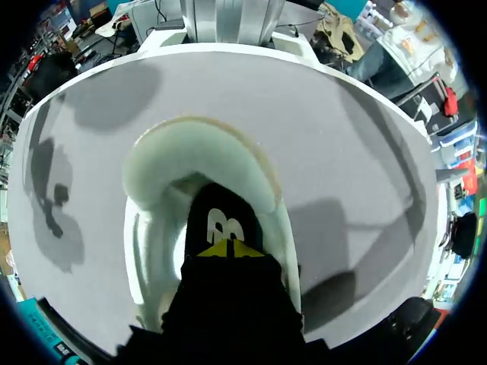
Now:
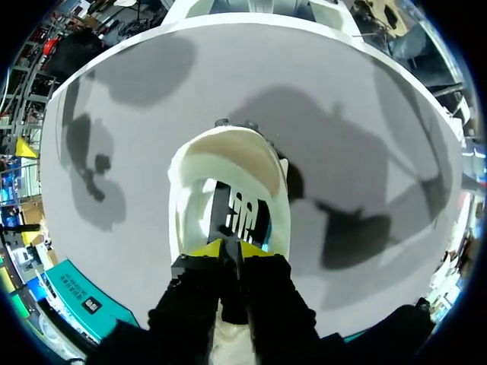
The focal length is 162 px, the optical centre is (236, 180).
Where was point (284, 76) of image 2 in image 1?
[251, 98]
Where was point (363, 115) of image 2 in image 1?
[332, 129]
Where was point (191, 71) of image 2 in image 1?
[157, 96]
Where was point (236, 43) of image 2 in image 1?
[203, 69]
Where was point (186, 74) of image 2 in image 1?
[152, 99]
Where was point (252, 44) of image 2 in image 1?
[219, 70]
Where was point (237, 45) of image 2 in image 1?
[204, 71]
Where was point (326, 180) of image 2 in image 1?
[307, 200]
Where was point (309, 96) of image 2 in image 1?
[277, 117]
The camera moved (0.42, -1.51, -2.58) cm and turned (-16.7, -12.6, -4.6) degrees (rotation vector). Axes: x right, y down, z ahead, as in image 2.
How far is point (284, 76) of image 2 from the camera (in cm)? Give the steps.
Match in image 1: (251, 98)
Lens distortion: too large to triangulate
Estimated depth ≈ 15.7 cm
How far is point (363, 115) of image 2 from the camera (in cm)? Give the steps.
Match in image 1: (332, 129)
Lens distortion: too large to triangulate
Estimated depth ≈ 14.8 cm
